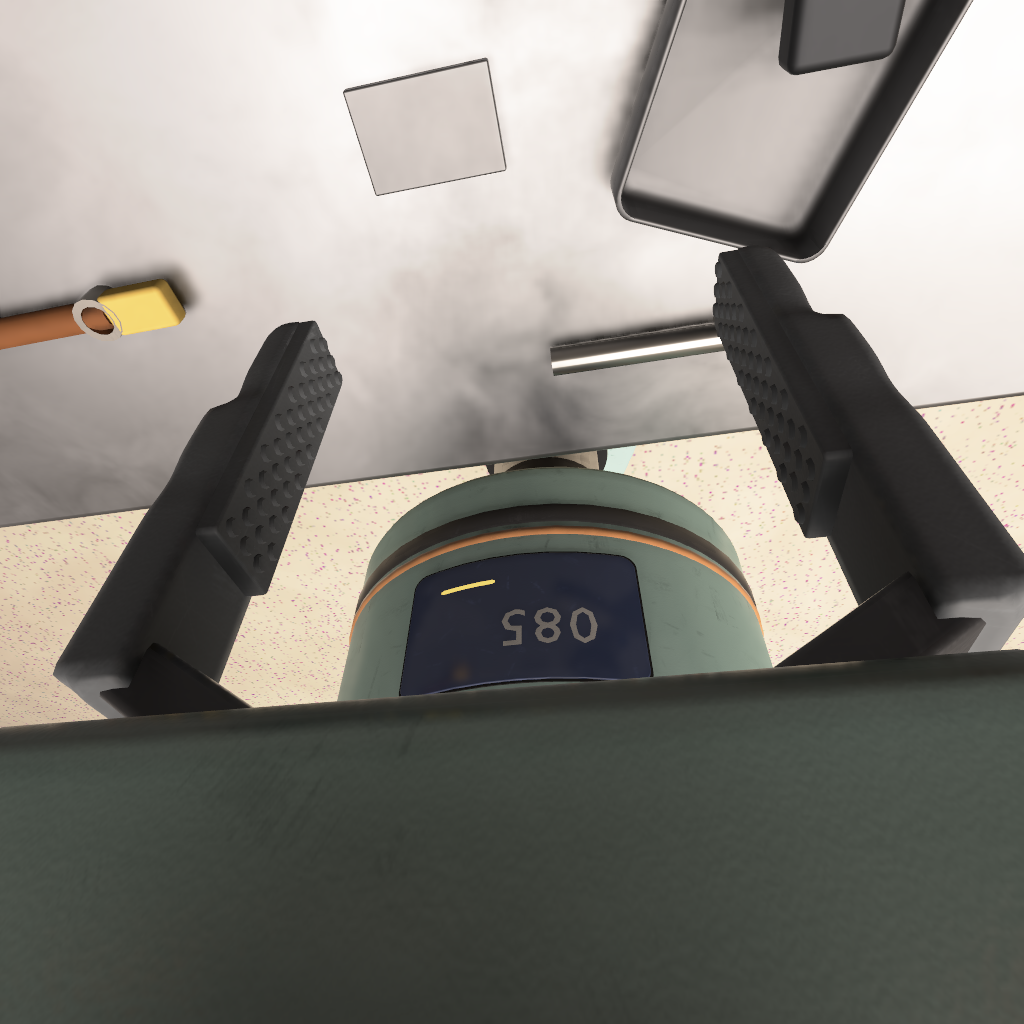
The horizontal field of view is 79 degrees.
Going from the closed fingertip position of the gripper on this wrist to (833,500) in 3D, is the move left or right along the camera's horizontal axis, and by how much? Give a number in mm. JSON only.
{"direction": "right", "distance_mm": 42}

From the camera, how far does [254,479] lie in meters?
0.098

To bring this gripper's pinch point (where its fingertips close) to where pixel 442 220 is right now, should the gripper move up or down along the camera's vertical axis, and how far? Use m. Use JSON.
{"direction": "up", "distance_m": 0.101}

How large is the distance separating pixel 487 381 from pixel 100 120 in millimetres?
212

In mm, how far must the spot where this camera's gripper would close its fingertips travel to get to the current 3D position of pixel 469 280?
208

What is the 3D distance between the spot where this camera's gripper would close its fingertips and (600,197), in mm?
198

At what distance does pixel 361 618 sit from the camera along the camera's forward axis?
1.513 ft

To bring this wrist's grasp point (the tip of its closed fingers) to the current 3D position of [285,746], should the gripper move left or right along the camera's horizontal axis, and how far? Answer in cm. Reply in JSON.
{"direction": "left", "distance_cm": 1.7}

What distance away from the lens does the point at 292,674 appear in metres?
2.234

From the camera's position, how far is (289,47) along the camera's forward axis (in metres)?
0.251

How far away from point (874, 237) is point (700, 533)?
8.49 inches

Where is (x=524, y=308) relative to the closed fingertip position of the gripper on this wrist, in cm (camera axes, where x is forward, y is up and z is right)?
(20.2, 6.9, 0.6)

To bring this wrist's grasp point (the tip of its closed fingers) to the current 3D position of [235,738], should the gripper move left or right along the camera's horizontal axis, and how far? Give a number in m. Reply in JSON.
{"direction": "left", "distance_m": 0.021}

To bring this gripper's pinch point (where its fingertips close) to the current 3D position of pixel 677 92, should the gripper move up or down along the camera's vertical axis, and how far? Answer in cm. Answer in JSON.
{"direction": "up", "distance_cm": 13.5}

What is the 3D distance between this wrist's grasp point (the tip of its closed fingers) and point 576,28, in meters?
0.193

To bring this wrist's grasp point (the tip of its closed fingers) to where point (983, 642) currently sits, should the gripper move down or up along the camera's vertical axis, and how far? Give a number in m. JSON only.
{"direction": "down", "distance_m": 0.053}

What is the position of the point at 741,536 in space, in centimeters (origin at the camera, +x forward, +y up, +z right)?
(167.1, -6.6, 62.0)

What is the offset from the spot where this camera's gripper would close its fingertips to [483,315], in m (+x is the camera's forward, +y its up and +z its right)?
(0.205, 0.066, -0.016)

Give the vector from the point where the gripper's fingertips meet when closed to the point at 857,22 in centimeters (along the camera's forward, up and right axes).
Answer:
(7.8, 12.4, 11.5)

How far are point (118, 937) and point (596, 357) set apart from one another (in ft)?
1.063
